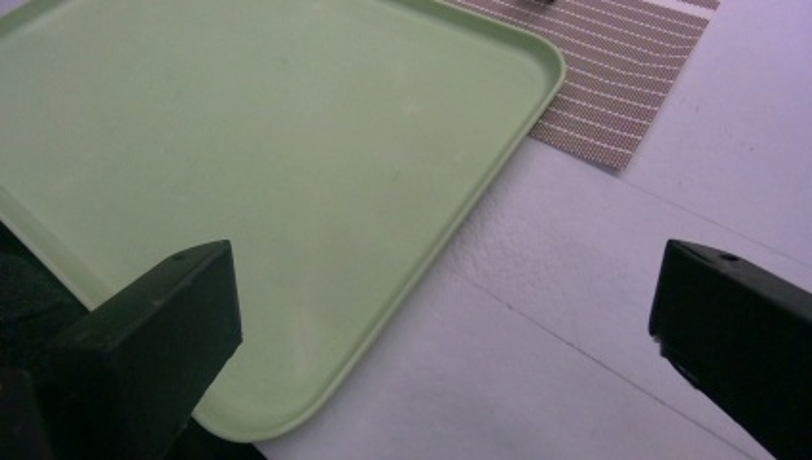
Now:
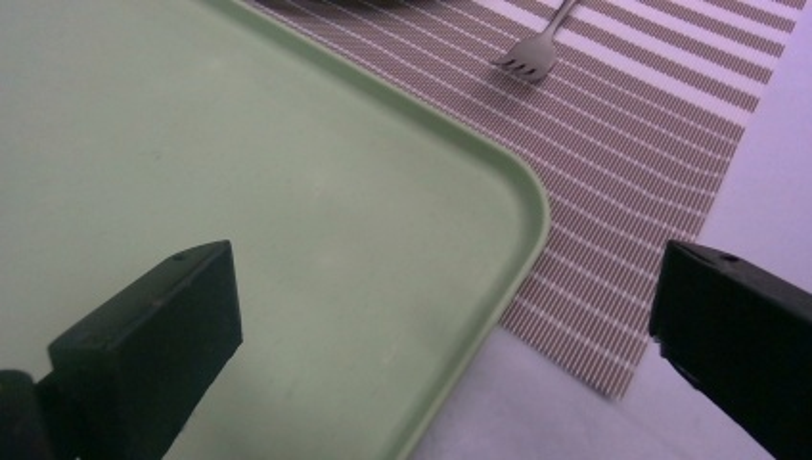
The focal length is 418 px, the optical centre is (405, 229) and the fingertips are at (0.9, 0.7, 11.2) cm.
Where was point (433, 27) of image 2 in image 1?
out of view
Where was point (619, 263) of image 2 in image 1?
[618, 100]
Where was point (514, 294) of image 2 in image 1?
[538, 119]
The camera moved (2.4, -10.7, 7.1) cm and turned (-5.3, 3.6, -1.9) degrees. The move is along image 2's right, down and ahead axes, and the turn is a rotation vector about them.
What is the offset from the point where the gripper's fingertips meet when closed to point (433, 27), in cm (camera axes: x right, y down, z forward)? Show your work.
Match in image 1: out of view, so can't triangulate
Depth by eye ≈ 22.8 cm
Right of the camera = (x - centre x) · depth / focal length = (433 - 405) · 22.8 / 418 = 1.5 cm
Down from the camera = (y - centre y) · depth / focal length = (27 - 229) · 22.8 / 418 = -11.0 cm
From the fingertips = (right, down, depth) - fingertips = (1.5, -11.0, 22.8) - (0.9, 0.7, 11.2) = (0.6, -11.7, 11.6) cm
Between the fingers? no
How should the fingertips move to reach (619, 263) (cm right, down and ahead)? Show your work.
Match in image 1: (618, 100)
Lens distortion: small
Without the rotation = (618, 100) rotated by (5.3, -3.6, 1.9) degrees = (597, 68)
Disparity in y = 68 - 263 = -195 px
Pixels from centre = 68 - 229 = -161 px
Depth = (focal length · move down - pixels from centre · move ahead) / disparity = (418 · (-10.7) - (-161) · 7.1) / (-195) = (-4472.6 - (-1143.1)) / (-195) = -3329.5 / (-195) = 17.1 cm
Right of the camera = (x - centre x) · depth / focal length = (619 - 405) · 17.1 / 418 = 8.8 cm
Down from the camera = (y - centre y) · depth / focal length = (263 - 229) · 17.1 / 418 = 1.4 cm
From the fingertips = (right, down, depth) - fingertips = (8.8, 1.4, 17.1) - (0.9, 0.7, 11.2) = (7.9, 0.7, 5.9) cm
Between the fingers? no
